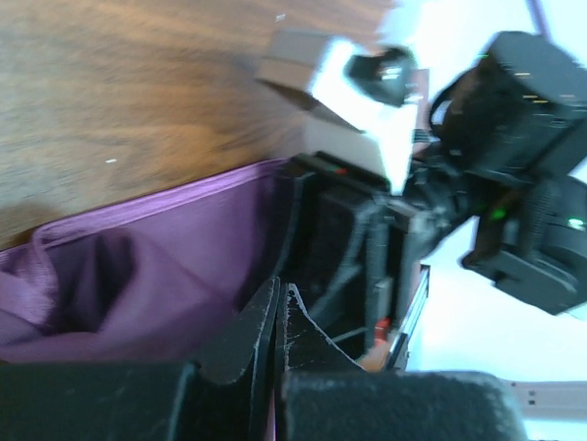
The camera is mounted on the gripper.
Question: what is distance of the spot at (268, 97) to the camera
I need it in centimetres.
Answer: 21.4 cm

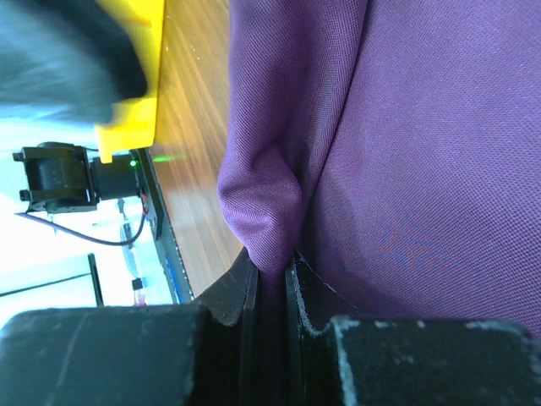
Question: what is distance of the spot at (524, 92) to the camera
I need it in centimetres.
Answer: 6.3 cm

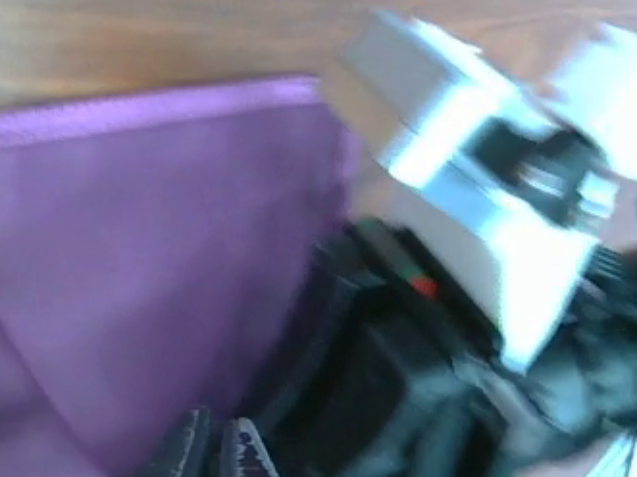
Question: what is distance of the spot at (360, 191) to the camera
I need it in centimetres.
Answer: 28.4 cm

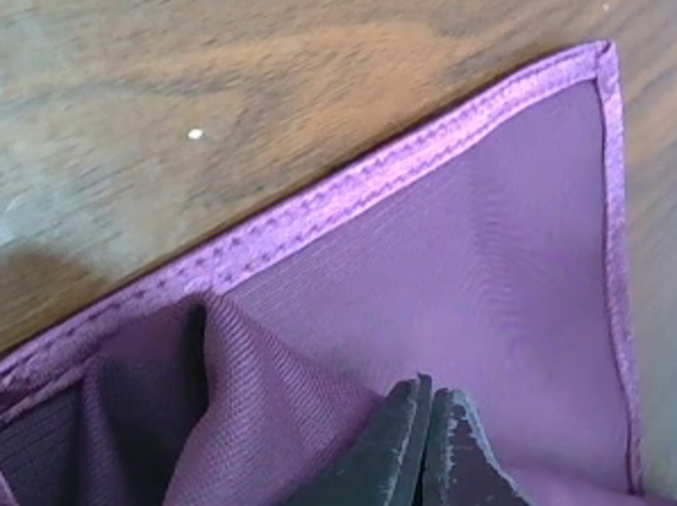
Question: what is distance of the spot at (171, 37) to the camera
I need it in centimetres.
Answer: 12.1 cm

